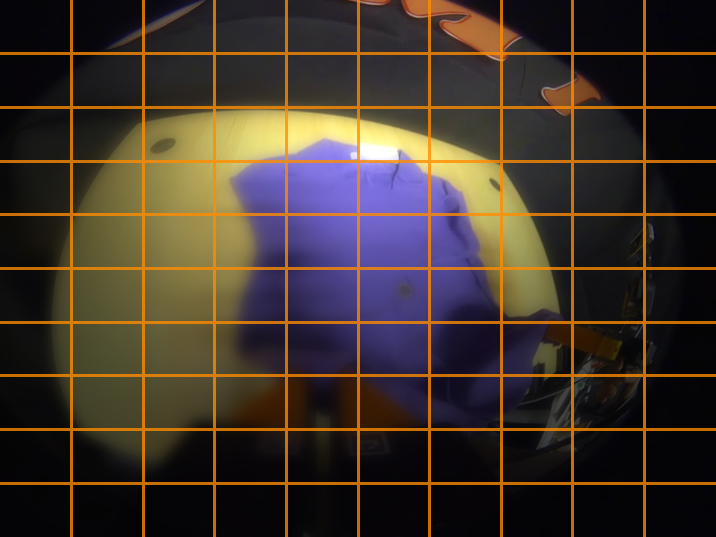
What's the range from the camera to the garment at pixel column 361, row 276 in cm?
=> 33.1 centimeters
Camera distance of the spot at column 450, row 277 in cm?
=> 39.4 centimeters
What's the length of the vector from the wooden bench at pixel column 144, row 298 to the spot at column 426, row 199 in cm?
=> 51.6 centimeters
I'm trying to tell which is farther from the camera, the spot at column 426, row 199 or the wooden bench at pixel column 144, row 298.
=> the spot at column 426, row 199
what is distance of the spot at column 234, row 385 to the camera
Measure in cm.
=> 23.0 centimeters
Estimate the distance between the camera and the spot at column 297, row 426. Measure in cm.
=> 7.3 centimeters
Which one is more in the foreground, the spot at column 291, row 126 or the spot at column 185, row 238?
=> the spot at column 185, row 238
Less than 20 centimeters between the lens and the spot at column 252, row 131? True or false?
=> false
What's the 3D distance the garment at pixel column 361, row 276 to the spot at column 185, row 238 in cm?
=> 26.1 centimeters
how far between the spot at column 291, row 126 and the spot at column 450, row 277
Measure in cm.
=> 46.0 centimeters
